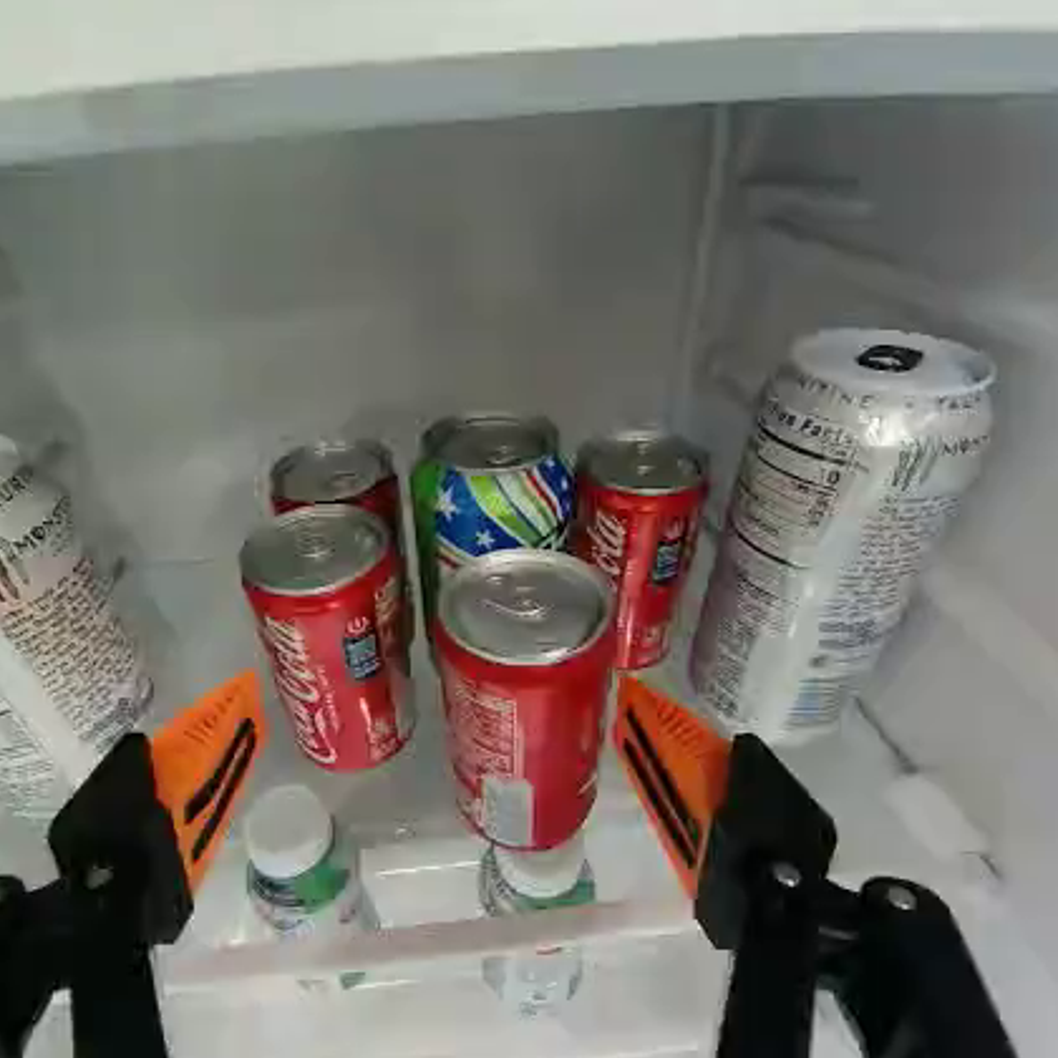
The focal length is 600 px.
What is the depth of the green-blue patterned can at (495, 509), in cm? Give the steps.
True size ≈ 6.1 cm
Edges: (417, 518), (572, 501)
Size in the image = sqrt((572 - 417)^2 + (518 - 501)^2) = 156 px
Distance = focal length * true size / size in the image = 600 * 6.1 / 156 = 23.5 cm
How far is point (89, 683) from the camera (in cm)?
19.0
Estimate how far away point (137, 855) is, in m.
0.116
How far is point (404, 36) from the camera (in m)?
0.067
